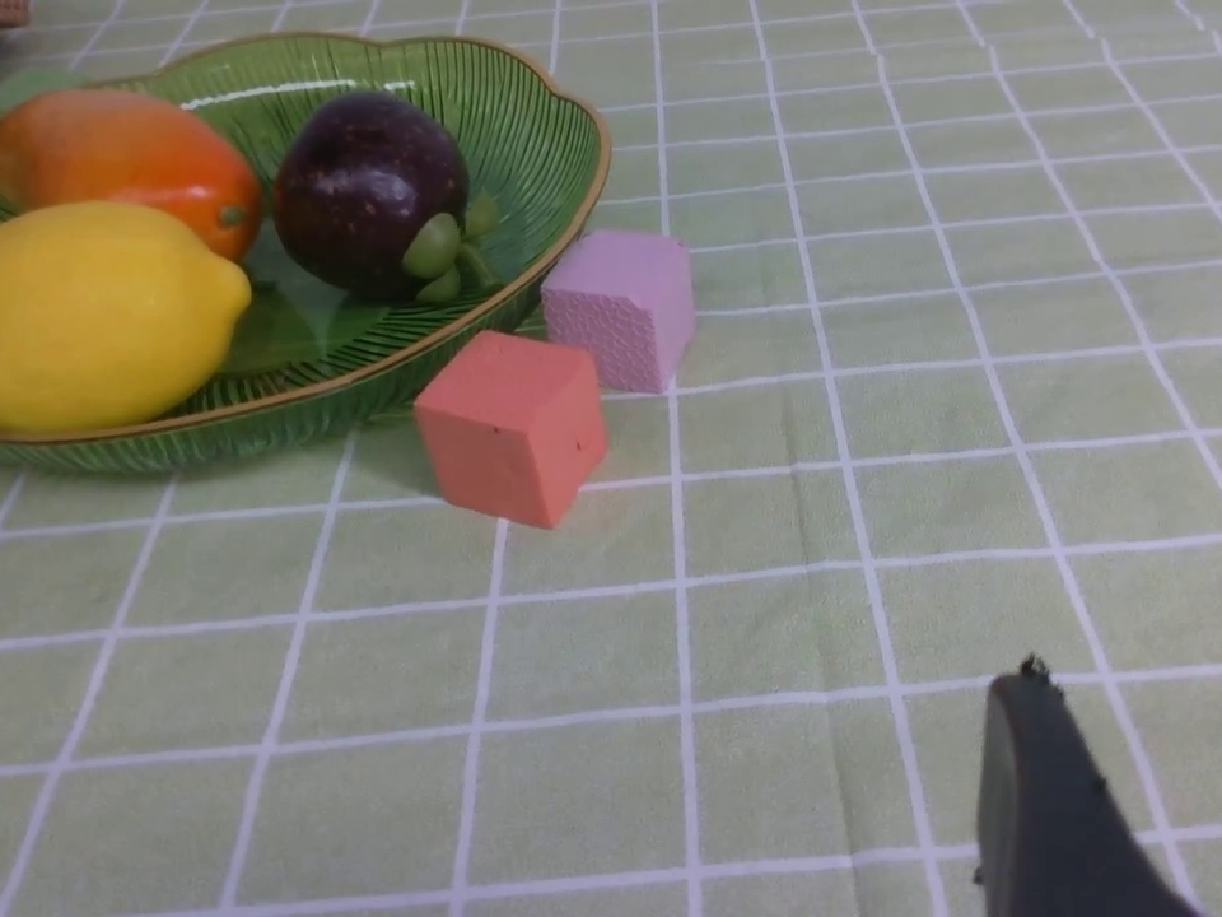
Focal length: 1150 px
Query: Were the photo reflected across its vertical midline, where would the lemon end up, right or left?
Result: right
Query: If the lemon were packed so it is in the same image column as the dark purple fruit at (369, 199), would that mean pushing it right?
Result: yes
